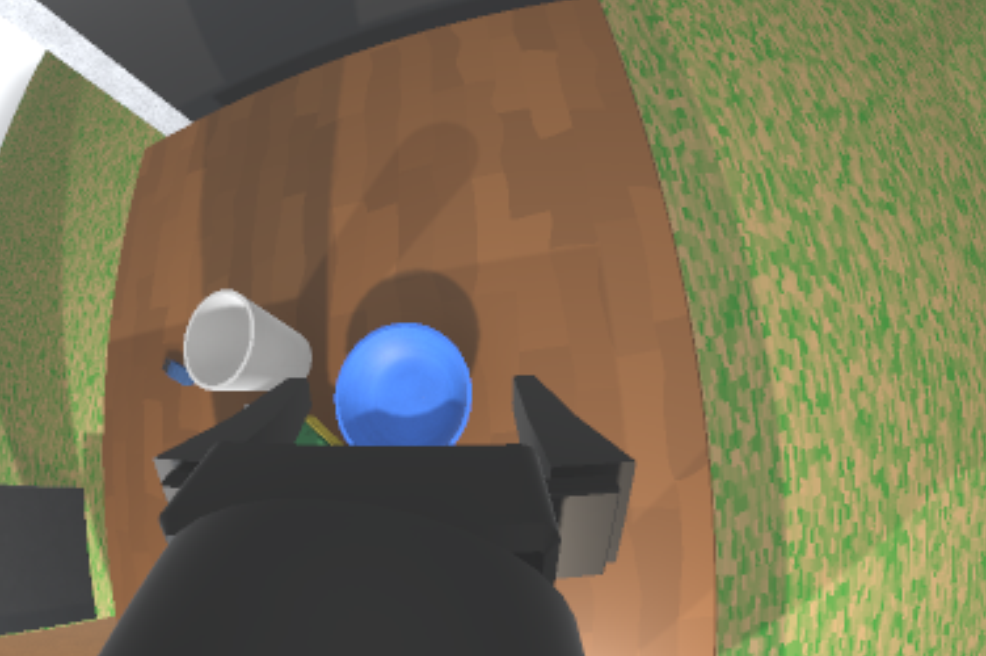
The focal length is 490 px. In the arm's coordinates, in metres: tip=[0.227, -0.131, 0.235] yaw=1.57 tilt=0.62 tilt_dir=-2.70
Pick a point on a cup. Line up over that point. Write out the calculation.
Cup: pixel (229, 342)
Going straight down, the gripper lands at: (508, 420)
Offset right in the picture ≈ -0.198 m
Offset up in the picture ≈ 0.057 m
Picture right, in the arm's axes = (cos(yaw), sin(yaw)) = (cos(1.57), sin(1.57)) = (0.001, 1.000)
Picture up, in the arm's axes = (-sin(yaw), cos(yaw)) = (-1.000, 0.001)
Move = offset right * picture right + offset up * picture up = -0.198 * (0.001, 1.000) + 0.057 * (-1.000, 0.001) = (-0.057, -0.198) m
Target = tip + move = (0.227, -0.131) + (-0.057, -0.198) = (0.170, -0.329) m
Distance to move = sqrt((-0.057)^2 + (-0.198)^2) = 0.206 m
Already lined up (within 0.02 m)? 0.206 >= 0.02, so no
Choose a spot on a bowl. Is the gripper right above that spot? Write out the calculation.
Bowl: pixel (402, 389)
Going straight down, the gripper lands at: (508, 420)
Offset right in the picture ≈ -0.072 m
Offset up in the picture ≈ 0.023 m
Picture right, in the arm's axes = (cos(yaw), sin(yaw)) = (cos(1.57), sin(1.57)) = (0.001, 1.000)
Picture up, in the arm's axes = (-sin(yaw), cos(yaw)) = (-1.000, 0.001)
Move = offset right * picture right + offset up * picture up = -0.072 * (0.001, 1.000) + 0.023 * (-1.000, 0.001) = (-0.023, -0.072) m
Target = tip + move = (0.227, -0.131) + (-0.023, -0.072) = (0.204, -0.203) m
Distance to move = sqrt((-0.023)^2 + (-0.072)^2) = 0.076 m
Lined up (within 0.02 m)? 0.076 >= 0.02, so no
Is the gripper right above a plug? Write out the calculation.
Plug: pixel (177, 371)
Going straight down, the gripper lands at: (508, 420)
Offset right in the picture ≈ -0.300 m
Offset up in the picture ≈ 0.045 m
Picture right, in the arm's axes = (cos(yaw), sin(yaw)) = (cos(1.57), sin(1.57)) = (0.001, 1.000)
Picture up, in the arm's axes = (-sin(yaw), cos(yaw)) = (-1.000, 0.001)
Move = offset right * picture right + offset up * picture up = -0.300 * (0.001, 1.000) + 0.045 * (-1.000, 0.001) = (-0.045, -0.300) m
Target = tip + move = (0.227, -0.131) + (-0.045, -0.300) = (0.182, -0.431) m
Distance to move = sqrt((-0.045)^2 + (-0.300)^2) = 0.303 m
Lined up (within 0.02 m)? 0.303 >= 0.02, so no
